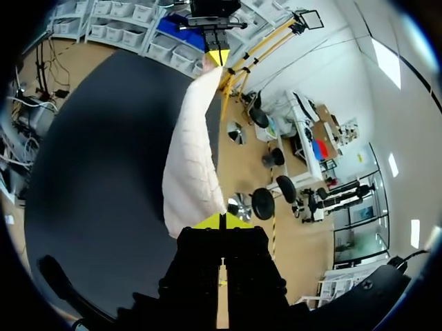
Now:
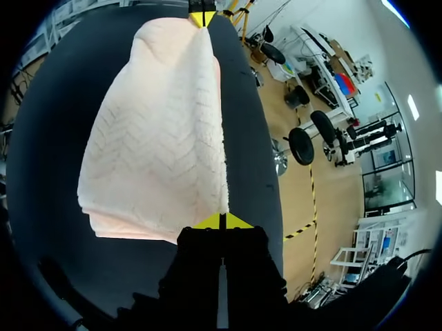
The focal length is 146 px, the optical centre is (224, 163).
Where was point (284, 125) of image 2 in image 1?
[254, 182]
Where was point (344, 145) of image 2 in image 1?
[312, 204]
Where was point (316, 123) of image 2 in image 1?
[280, 186]
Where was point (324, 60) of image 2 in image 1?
[306, 126]
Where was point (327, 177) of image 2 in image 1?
[291, 232]
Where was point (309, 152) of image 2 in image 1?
[269, 209]
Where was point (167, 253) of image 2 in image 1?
[147, 247]
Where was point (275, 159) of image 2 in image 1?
[239, 211]
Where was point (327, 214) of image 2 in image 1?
[287, 264]
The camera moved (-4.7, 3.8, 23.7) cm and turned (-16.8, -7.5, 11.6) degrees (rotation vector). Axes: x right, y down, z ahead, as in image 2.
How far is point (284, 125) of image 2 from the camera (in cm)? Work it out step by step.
Same point in image 1: (254, 182)
Lens distortion: too large to triangulate
Estimated depth ≈ 144.4 cm
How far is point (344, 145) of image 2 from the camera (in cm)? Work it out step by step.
Same point in image 1: (312, 204)
Lens distortion: too large to triangulate
Estimated depth ≈ 163.1 cm
